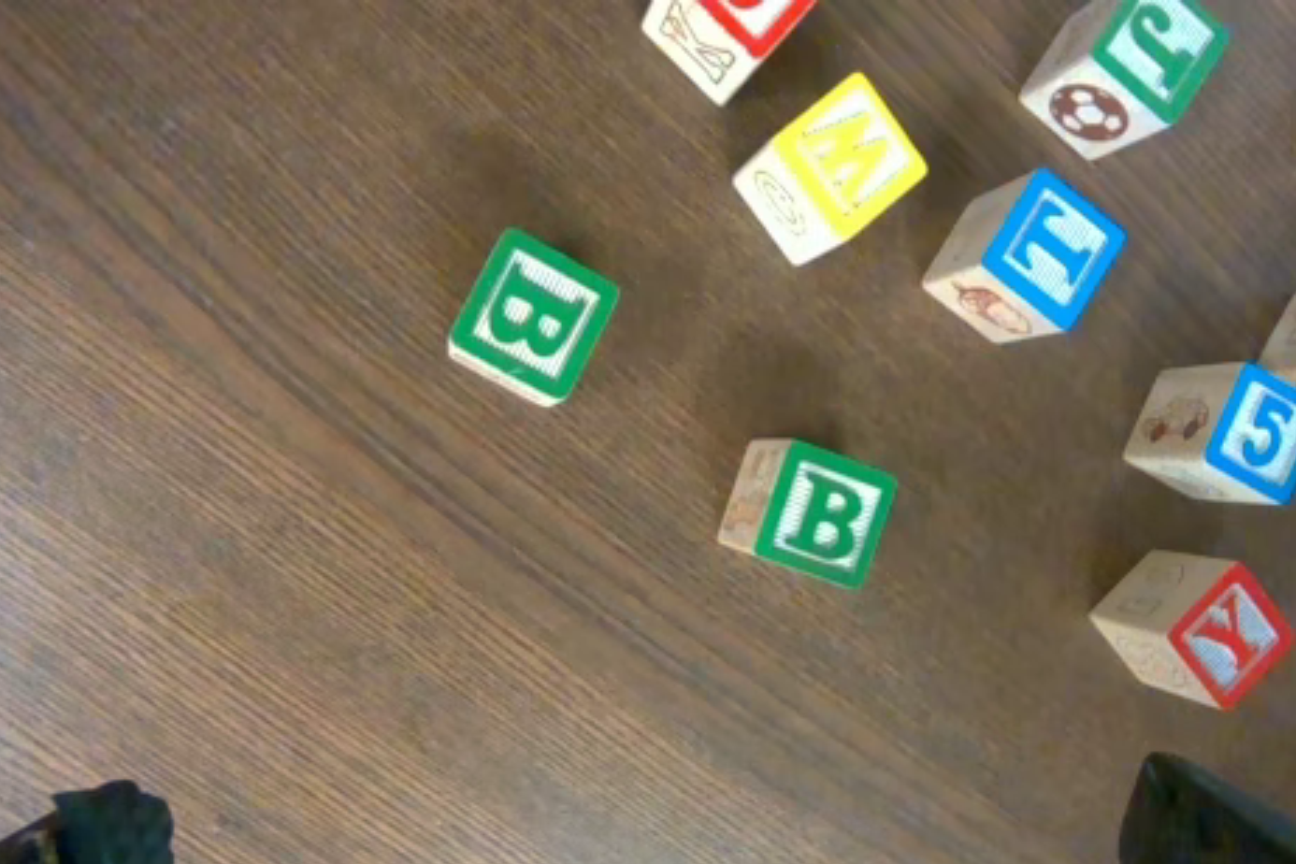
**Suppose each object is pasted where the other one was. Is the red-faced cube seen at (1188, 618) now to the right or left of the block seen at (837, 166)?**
Left

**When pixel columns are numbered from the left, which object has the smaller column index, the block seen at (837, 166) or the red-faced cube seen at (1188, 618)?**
The block

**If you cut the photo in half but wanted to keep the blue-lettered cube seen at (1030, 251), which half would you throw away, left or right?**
Left

